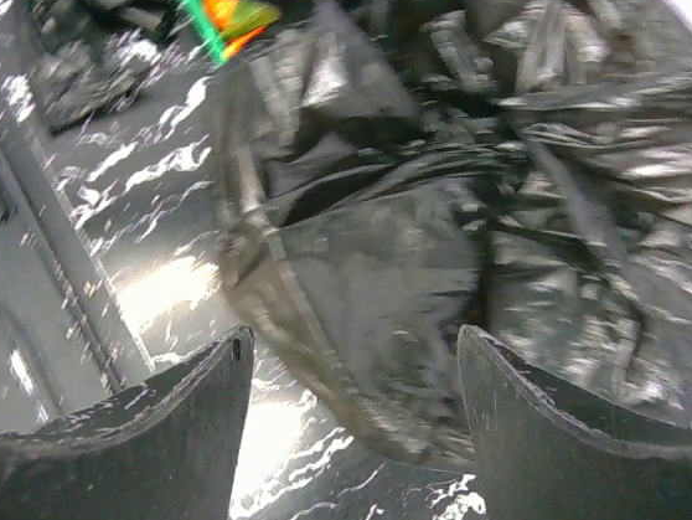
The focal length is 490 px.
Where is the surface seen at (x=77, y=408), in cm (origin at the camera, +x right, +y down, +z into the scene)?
(-25.9, 14.4, 46.9)

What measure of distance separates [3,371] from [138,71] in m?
0.343

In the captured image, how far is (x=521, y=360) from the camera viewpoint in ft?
0.360

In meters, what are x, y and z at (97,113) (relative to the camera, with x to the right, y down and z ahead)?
(-0.272, -0.160, 0.542)

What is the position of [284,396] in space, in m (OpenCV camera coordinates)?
(-0.061, 0.137, 0.486)

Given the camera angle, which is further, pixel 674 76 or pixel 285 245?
pixel 674 76

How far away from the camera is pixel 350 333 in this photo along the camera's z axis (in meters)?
0.207

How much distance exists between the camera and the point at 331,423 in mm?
483

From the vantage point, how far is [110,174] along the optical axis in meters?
0.527

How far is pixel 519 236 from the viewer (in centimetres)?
23.1

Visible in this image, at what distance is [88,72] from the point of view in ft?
1.769

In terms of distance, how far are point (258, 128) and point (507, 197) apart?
0.123 m

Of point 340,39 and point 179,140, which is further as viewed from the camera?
point 179,140

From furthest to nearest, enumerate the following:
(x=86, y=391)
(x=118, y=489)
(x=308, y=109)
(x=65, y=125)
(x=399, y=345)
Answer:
(x=65, y=125)
(x=86, y=391)
(x=308, y=109)
(x=399, y=345)
(x=118, y=489)

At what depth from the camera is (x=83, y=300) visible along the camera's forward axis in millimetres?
497

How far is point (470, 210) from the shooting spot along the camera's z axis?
23.6cm

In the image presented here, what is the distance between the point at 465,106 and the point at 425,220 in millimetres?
82

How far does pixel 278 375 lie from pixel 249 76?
0.334m

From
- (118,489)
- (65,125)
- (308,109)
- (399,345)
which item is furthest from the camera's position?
(65,125)

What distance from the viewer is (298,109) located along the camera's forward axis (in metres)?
0.229

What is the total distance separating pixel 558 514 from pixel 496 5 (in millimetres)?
276

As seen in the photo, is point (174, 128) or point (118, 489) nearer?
point (118, 489)

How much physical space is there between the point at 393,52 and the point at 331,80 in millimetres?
59
